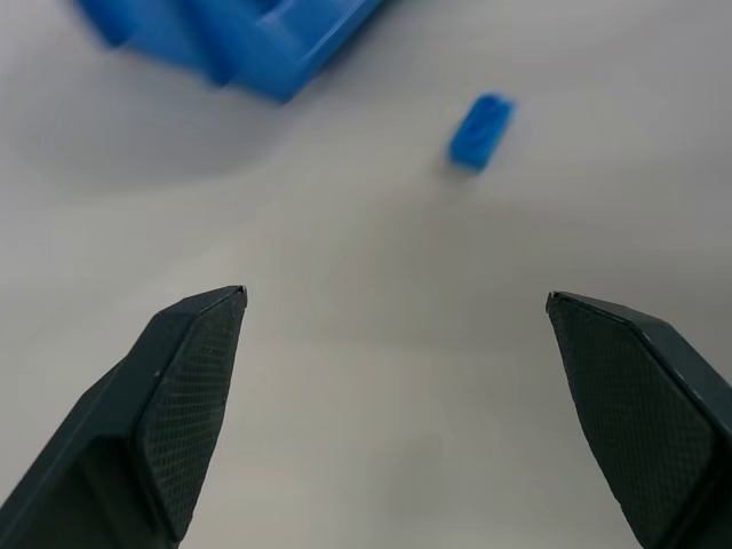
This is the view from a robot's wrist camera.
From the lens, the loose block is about 18.4 cm away.
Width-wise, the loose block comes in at 1.8 cm.
